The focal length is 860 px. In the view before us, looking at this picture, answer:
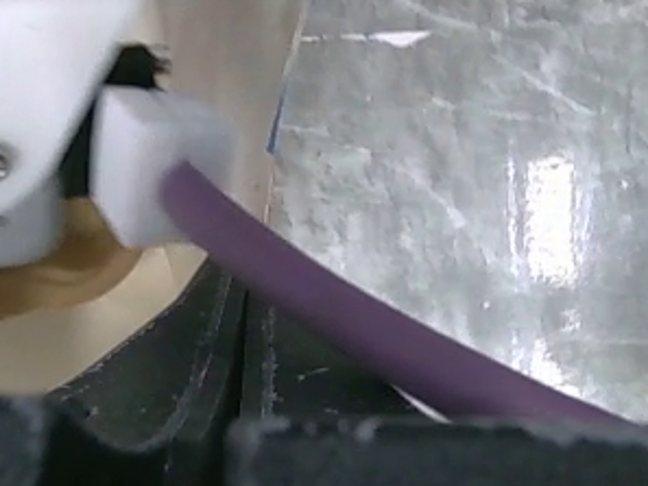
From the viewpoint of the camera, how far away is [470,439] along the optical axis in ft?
0.114

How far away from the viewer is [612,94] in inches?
15.06

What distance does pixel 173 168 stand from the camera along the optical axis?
0.387ft

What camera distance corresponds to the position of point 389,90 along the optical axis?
383 millimetres

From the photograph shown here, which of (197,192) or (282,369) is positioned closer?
(282,369)

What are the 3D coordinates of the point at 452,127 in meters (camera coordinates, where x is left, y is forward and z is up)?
(-0.058, 0.385, 0.053)

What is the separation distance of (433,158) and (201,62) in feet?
0.371

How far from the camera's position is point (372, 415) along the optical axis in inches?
3.13

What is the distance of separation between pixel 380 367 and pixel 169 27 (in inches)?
12.54

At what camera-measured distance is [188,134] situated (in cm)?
11.9

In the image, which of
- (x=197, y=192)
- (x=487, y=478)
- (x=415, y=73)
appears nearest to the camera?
(x=487, y=478)

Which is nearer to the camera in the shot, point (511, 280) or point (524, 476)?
point (524, 476)

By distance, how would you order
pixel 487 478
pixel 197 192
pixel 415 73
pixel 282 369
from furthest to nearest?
1. pixel 415 73
2. pixel 197 192
3. pixel 282 369
4. pixel 487 478

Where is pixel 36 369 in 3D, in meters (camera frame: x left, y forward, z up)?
(0.129, 0.383, -0.056)

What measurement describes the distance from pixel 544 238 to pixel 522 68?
0.078 meters

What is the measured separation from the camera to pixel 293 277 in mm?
97

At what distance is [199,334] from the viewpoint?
100 mm

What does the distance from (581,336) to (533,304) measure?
0.027 metres

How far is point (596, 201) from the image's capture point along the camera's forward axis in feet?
1.279

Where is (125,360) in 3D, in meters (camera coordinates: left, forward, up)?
(0.021, 0.092, -0.012)

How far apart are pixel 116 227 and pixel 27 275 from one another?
0.072 feet

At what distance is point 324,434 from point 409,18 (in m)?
0.363

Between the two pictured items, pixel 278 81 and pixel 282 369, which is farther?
pixel 278 81
